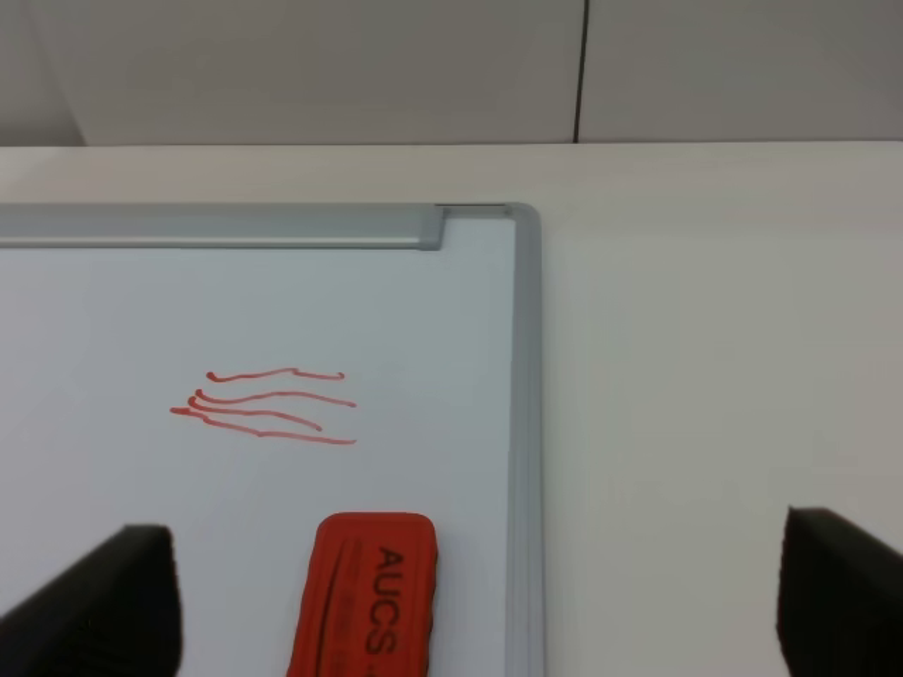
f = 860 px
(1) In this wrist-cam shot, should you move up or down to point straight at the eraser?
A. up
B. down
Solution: B
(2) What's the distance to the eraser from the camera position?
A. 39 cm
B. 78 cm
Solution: A
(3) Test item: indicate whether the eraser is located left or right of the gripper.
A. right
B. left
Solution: B
